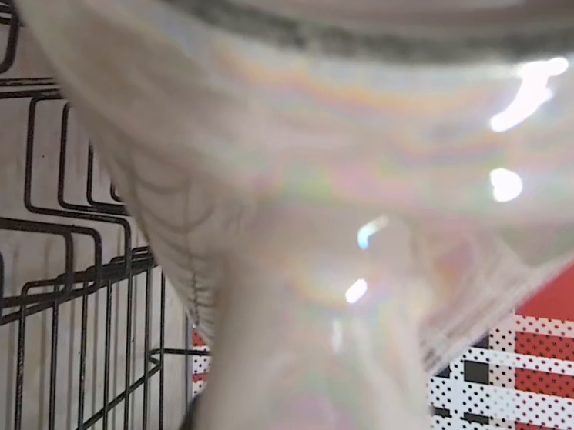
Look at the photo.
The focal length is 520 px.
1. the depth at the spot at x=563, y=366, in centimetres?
48.5 centimetres
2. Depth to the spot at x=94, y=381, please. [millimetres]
374 millimetres
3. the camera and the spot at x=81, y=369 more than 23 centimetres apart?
yep
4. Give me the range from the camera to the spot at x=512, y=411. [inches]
19.8 inches
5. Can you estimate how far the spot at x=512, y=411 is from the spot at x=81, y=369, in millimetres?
376 millimetres
